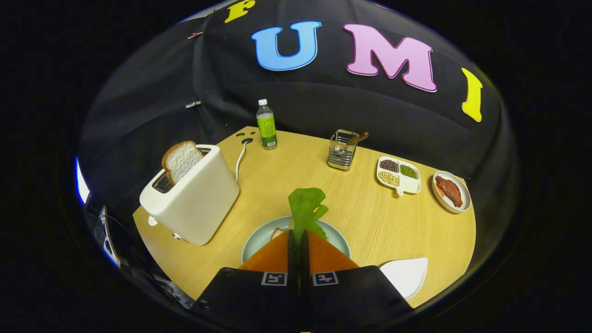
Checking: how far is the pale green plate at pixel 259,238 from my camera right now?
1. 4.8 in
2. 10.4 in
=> 2
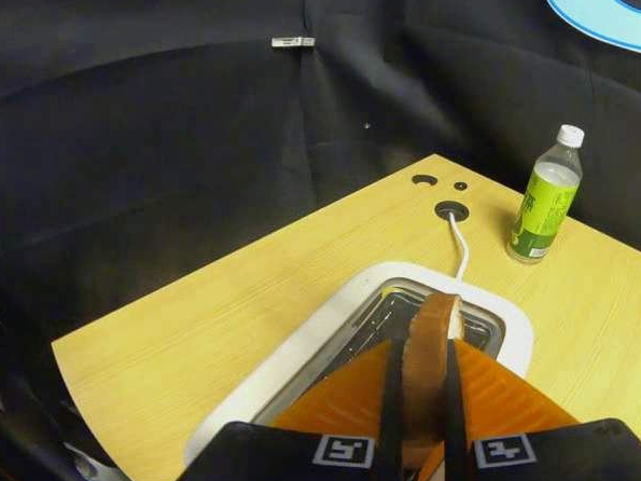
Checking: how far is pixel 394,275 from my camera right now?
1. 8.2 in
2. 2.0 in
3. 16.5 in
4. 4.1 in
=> 1
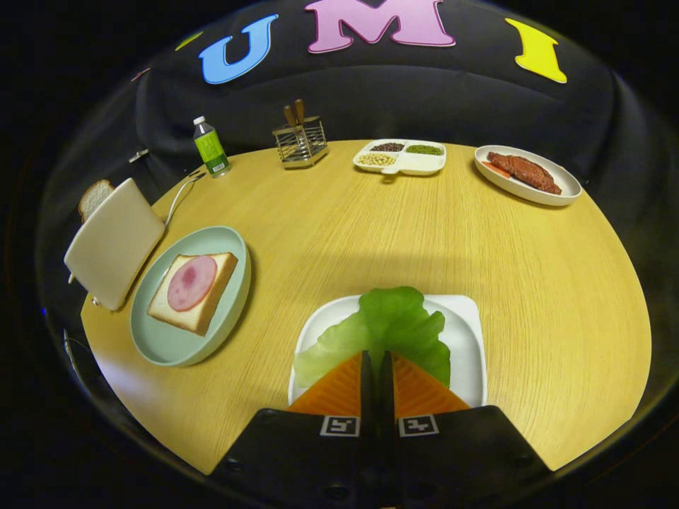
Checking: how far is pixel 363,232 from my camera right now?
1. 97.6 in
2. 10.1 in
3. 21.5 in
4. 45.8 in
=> 2
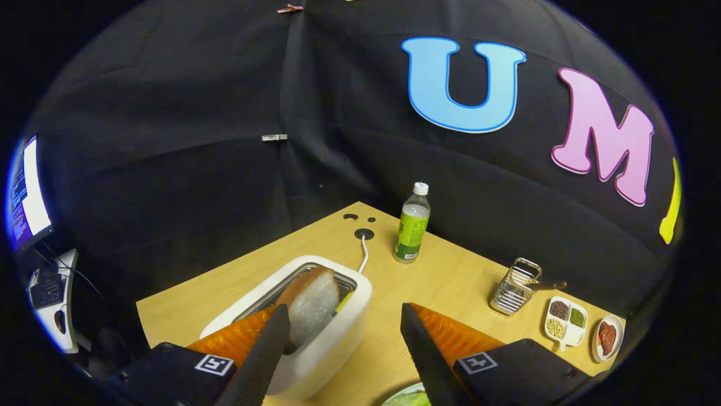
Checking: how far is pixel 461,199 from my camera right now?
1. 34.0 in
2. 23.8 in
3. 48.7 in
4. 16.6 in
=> 2
